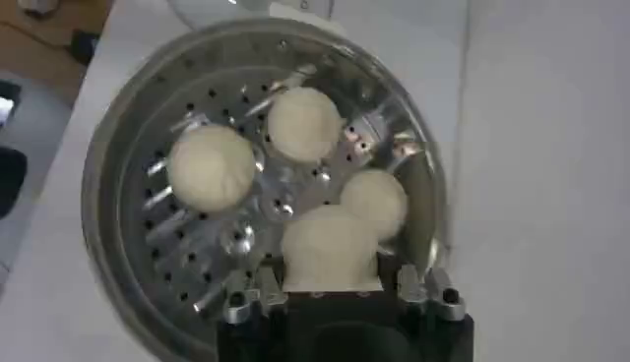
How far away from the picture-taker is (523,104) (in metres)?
0.505

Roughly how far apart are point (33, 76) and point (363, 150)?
1.225 metres

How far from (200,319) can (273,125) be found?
0.184m

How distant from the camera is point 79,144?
1.322ft

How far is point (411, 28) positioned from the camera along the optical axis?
619mm

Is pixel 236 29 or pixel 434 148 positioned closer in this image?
pixel 236 29

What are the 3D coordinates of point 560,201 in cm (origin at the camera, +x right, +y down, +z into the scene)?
(31.9, 2.0, 41.6)

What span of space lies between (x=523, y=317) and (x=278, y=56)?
17.69 inches

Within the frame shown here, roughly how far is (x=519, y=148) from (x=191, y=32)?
1.585 feet

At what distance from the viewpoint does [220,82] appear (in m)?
0.317

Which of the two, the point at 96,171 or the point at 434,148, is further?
the point at 434,148

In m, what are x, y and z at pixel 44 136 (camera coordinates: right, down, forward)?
(-0.712, -0.129, 0.828)

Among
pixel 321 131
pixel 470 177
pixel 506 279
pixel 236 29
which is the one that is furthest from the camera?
pixel 470 177

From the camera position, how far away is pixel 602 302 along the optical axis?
0.349 m

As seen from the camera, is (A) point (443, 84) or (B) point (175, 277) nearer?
(B) point (175, 277)

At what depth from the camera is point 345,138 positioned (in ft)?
1.173

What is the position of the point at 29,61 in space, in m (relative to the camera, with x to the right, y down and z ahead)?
(-0.943, -0.406, 1.038)

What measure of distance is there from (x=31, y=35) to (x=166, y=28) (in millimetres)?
972

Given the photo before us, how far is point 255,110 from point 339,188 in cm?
11.9

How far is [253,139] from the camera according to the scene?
32.2cm

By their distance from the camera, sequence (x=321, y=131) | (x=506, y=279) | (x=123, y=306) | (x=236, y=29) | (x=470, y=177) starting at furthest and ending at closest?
(x=470, y=177) > (x=506, y=279) > (x=321, y=131) > (x=236, y=29) > (x=123, y=306)

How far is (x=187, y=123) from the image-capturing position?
11.90 inches

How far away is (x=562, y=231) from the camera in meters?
0.405
